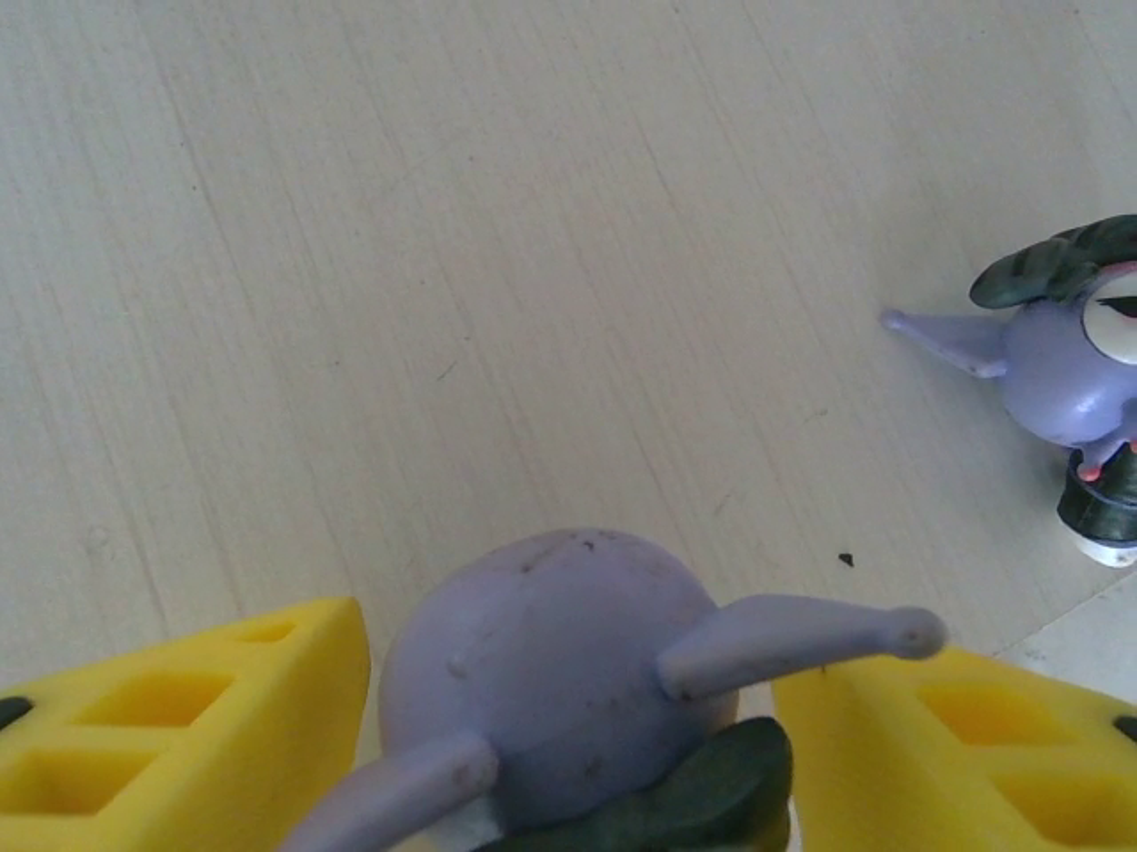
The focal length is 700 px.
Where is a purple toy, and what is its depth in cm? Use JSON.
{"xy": [574, 661], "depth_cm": 6.0}
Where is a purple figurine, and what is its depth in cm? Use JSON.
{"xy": [1059, 359], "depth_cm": 11.5}
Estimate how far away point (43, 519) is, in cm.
9.6
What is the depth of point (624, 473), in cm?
11.7
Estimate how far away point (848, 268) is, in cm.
13.6
